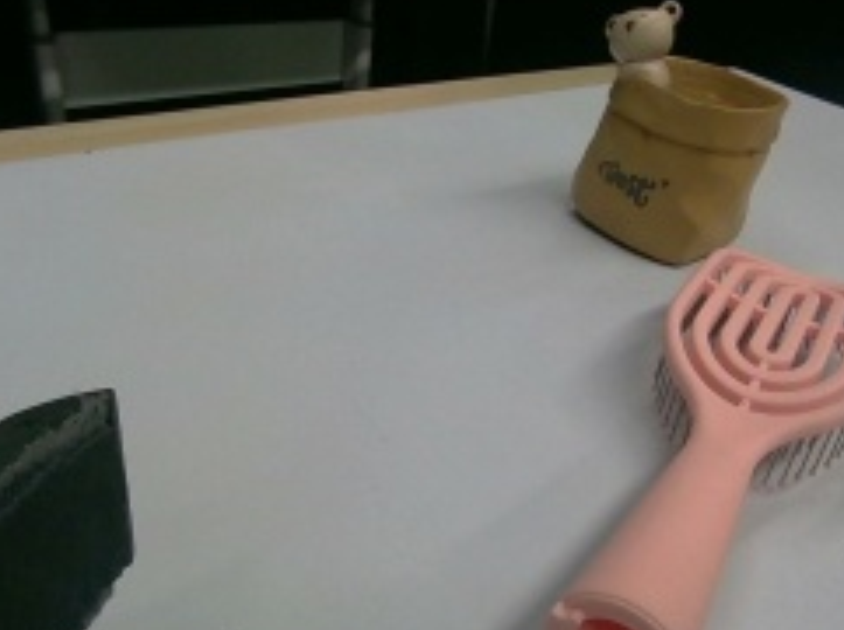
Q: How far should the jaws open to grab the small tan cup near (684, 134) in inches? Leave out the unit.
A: 3.0
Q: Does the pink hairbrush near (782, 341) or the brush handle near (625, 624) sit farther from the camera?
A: pink hairbrush
